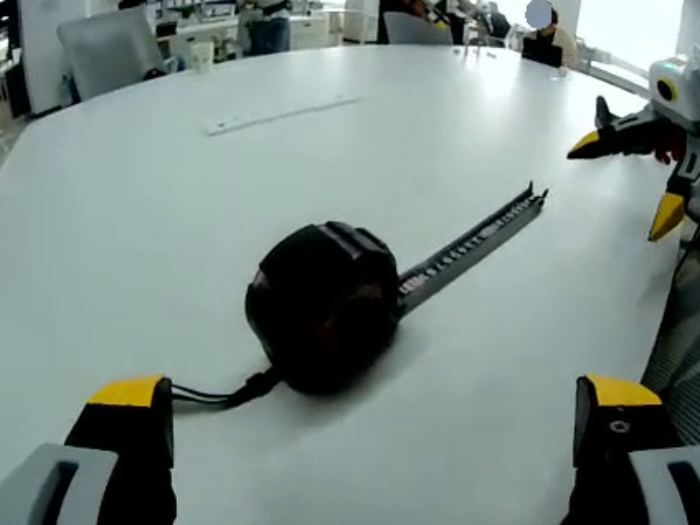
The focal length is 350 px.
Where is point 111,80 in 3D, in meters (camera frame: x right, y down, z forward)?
(-0.841, -0.578, 0.863)

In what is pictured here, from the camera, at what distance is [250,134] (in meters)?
0.48

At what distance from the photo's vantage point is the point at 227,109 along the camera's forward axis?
1.868 ft

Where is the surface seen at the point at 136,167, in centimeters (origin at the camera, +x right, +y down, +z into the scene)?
(-30.5, -12.2, 41.1)

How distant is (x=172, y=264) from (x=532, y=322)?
0.30 meters

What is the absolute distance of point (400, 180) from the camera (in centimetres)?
38.9

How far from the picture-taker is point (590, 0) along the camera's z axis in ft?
10.43

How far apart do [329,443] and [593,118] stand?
0.95 metres

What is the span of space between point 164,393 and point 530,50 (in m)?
1.98

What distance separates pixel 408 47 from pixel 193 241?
52.44 inches

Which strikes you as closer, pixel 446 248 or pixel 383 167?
pixel 446 248

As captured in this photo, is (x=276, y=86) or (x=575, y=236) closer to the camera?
(x=575, y=236)

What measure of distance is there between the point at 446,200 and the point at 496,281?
0.12 m

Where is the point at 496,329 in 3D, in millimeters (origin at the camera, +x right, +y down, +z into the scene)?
(106, 52, 238)

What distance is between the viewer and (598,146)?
0.911ft

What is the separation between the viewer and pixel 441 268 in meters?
0.27

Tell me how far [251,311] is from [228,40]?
3293 millimetres

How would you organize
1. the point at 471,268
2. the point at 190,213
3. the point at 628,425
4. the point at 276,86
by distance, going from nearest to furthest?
the point at 628,425, the point at 471,268, the point at 190,213, the point at 276,86

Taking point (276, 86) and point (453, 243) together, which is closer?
point (453, 243)

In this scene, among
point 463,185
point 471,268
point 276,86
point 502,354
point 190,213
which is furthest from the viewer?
point 276,86

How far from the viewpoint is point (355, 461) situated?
0.17m

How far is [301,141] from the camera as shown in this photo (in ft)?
1.52

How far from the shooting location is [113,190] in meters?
0.37
